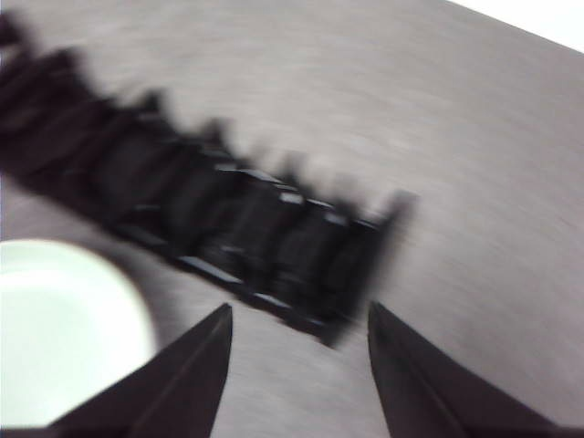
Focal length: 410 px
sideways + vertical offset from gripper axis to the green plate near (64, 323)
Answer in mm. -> Left: 181 millimeters; down: 119 millimeters.
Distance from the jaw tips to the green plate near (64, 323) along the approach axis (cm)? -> Approximately 16.4 centimeters.
